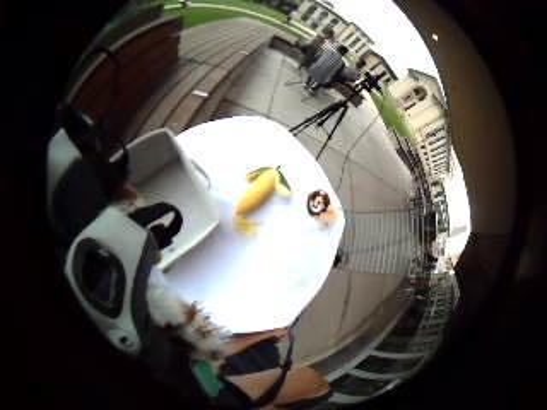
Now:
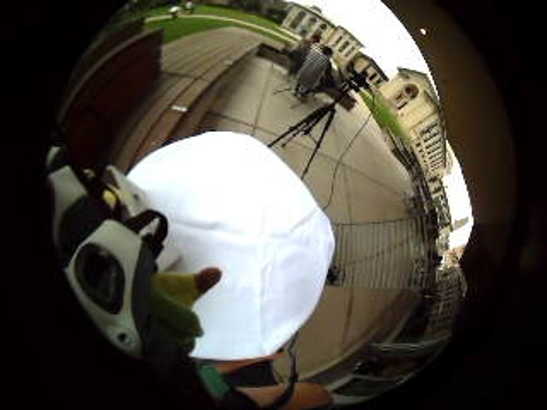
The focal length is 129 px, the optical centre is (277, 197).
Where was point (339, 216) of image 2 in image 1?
[342, 208]
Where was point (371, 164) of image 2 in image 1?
[377, 162]
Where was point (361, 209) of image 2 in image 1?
[364, 204]
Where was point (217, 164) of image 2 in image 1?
[246, 144]
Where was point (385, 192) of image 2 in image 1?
[388, 190]
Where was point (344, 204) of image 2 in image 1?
[348, 197]
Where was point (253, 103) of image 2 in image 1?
[266, 93]
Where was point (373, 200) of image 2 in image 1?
[376, 197]
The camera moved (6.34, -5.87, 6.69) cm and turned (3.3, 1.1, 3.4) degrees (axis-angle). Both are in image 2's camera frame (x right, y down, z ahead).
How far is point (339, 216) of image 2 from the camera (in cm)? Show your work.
In image 1: (342, 208)
Lens distortion: small
Corrected for the turn = (342, 208) rotated by (-3.3, -1.1, -3.4) degrees = (340, 212)
Parallax in y = 212 − 216 = -4 px, too small to triangulate
Estimated depth ≈ 175.2 cm
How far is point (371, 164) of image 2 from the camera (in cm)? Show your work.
In image 1: (377, 162)
Lens distortion: too large to triangulate
Estimated depth ≈ 276.8 cm
